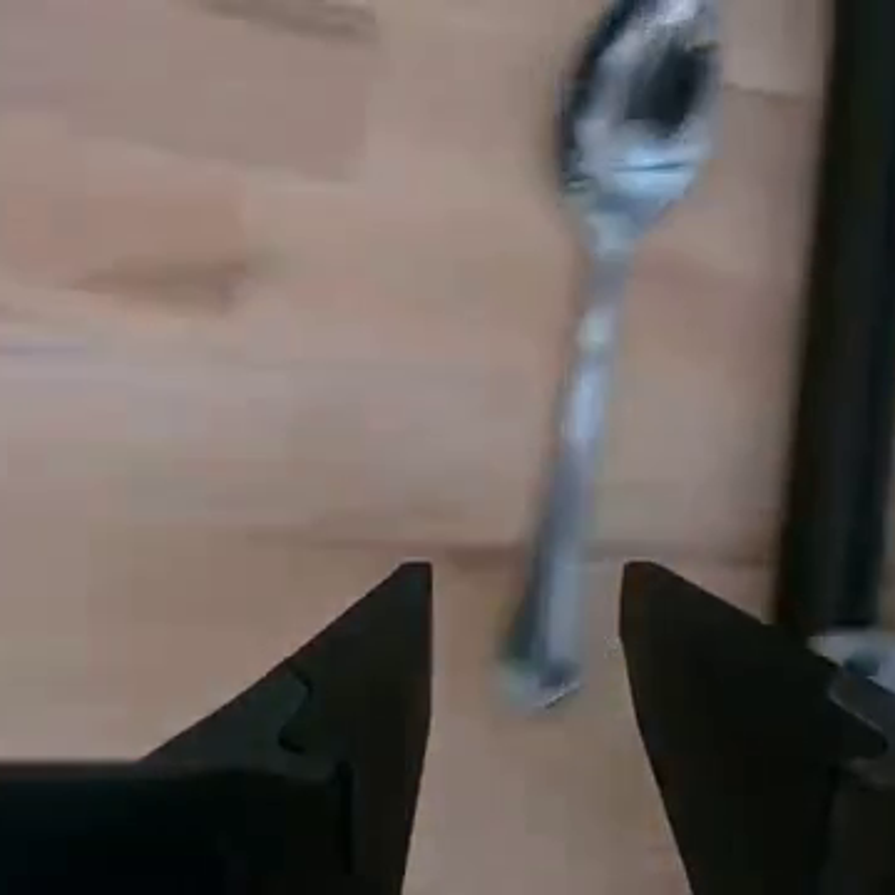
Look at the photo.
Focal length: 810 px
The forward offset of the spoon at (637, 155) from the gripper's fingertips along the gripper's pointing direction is 11.5 cm.
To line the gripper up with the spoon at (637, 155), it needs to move 3.5 cm to the right.
